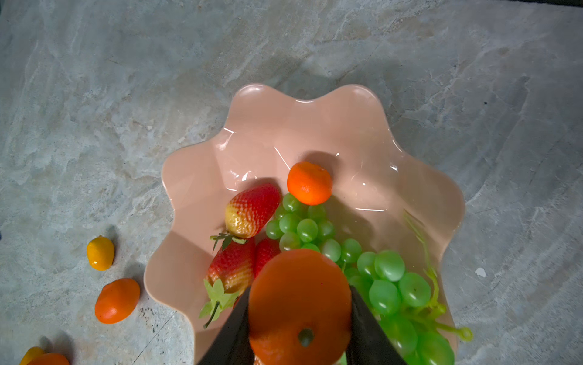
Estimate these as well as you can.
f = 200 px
Measured from the camera, the bowl near (284, 126) sits behind the grapes near (387, 284) by 3.0 inches.
Measured from the camera, the spot at pixel (295, 193) sits behind the pinched tangerine near (299, 300) by 4.5 inches.
Measured from the camera, the spot at pixel (116, 38) sits behind the spot at pixel (499, 290) by 4.4 inches.
Measured from the camera, the spot at pixel (114, 142) sits behind the spot at pixel (538, 135) by 3.4 inches.
The depth of the spot at pixel (292, 263) is 3.3 inches.
The camera sees the table near (94, 95) at a depth of 11.6 inches.
Going straight from the bowl near (284, 126) to the grapes near (387, 284) covers 6.0 inches.
